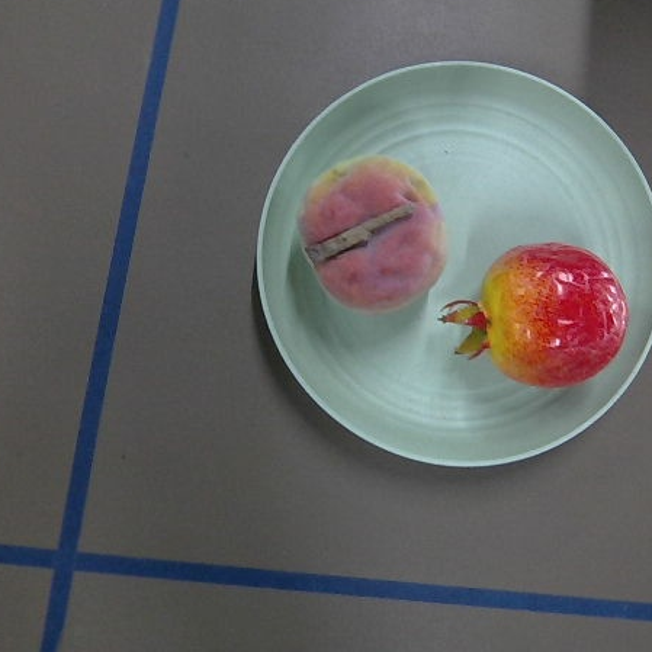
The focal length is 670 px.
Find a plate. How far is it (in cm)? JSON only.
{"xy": [523, 166], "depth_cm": 40.1}
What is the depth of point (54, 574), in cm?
35.6
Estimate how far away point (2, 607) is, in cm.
35.1
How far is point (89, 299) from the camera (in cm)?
37.3
